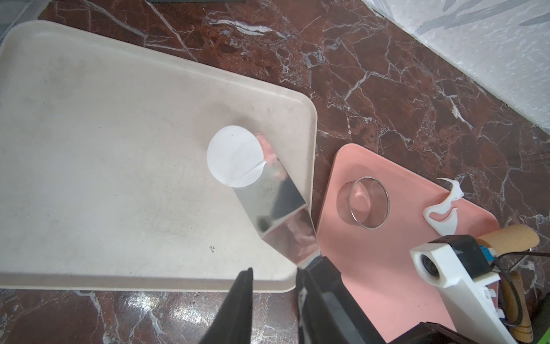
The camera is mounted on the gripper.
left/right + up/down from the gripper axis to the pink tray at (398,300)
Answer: Right: 7.8 inches / down: 8.7 inches
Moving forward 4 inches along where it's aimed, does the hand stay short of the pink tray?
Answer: Yes
